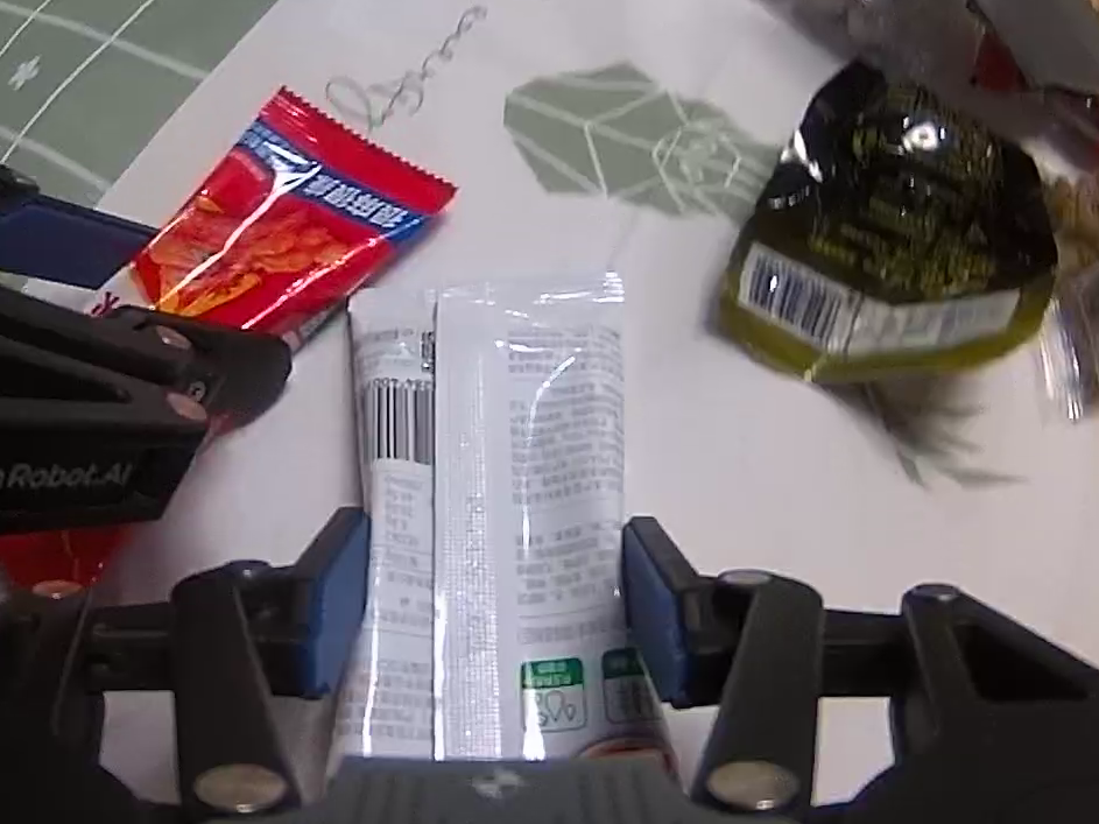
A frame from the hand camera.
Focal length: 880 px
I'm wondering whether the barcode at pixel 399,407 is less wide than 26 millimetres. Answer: Yes
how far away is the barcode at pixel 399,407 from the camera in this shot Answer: 156 millimetres
